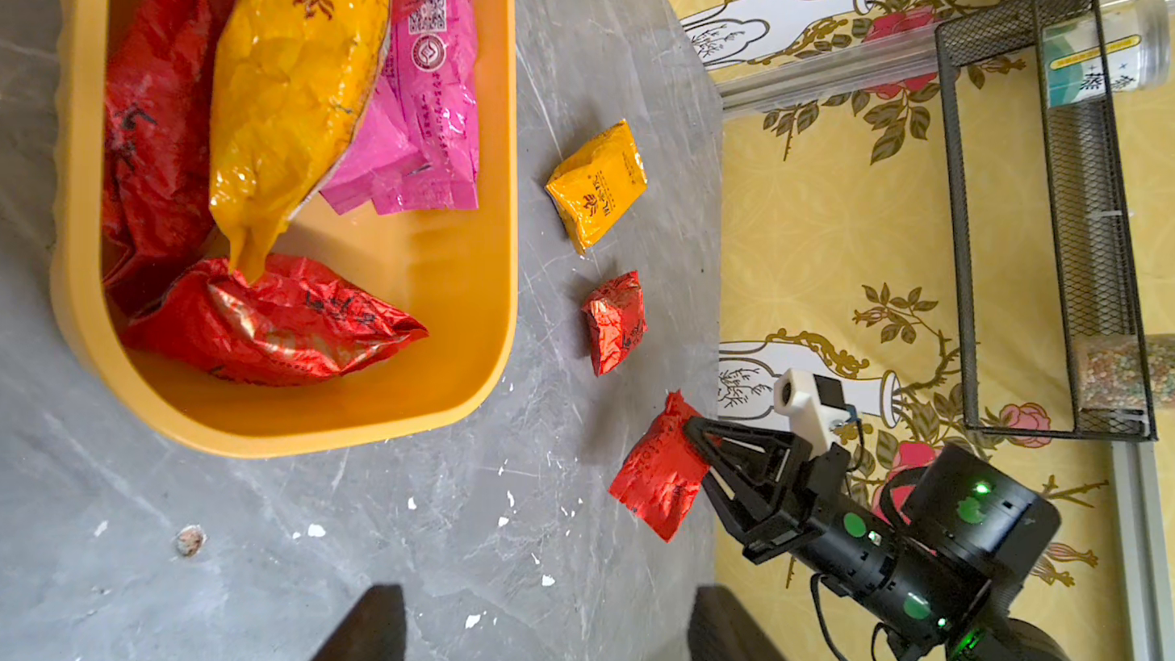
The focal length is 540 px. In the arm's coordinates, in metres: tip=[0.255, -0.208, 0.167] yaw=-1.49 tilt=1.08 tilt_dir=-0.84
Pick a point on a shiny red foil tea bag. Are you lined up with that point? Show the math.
Shiny red foil tea bag: at (301, 329)
Spot straight below the gripper: (144, 496)
Gap right in the picture ≈ 0.025 m
Gap up in the picture ≈ 0.053 m
Picture right, in the arm's axes = (cos(yaw), sin(yaw)) = (cos(-1.49), sin(-1.49)) = (0.081, -0.997)
Picture up, in the arm's axes = (-sin(yaw), cos(yaw)) = (0.997, 0.081)
Move = gap right × picture right + gap up × picture up = 0.025 × (0.081, -0.997) + 0.053 × (0.997, 0.081) = (0.055, -0.021) m
New position = tip + move = (0.255, -0.208) + (0.055, -0.021) = (0.310, -0.229) m
Length of the move = √(0.055² + (-0.021)²) = 0.059 m
Lined up (within 0.02 m)? 0.059 ≥ 0.02, so no
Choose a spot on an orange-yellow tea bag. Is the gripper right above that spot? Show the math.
Orange-yellow tea bag: at (295, 70)
Spot straight below the gripper: (144, 496)
Gap right in the picture ≈ -0.004 m
Gap up in the picture ≈ 0.116 m
Picture right, in the arm's axes = (cos(yaw), sin(yaw)) = (cos(-1.49), sin(-1.49)) = (0.081, -0.997)
Picture up, in the arm's axes = (-sin(yaw), cos(yaw)) = (0.997, 0.081)
Move = gap right × picture right + gap up × picture up = -0.004 × (0.081, -0.997) + 0.116 × (0.997, 0.081) = (0.115, 0.013) m
New position = tip + move = (0.255, -0.208) + (0.115, 0.013) = (0.370, -0.195) m
Length of the move = √(0.115² + 0.013²) = 0.116 m
Lined up (within 0.02 m)? 0.116 ≥ 0.02, so no
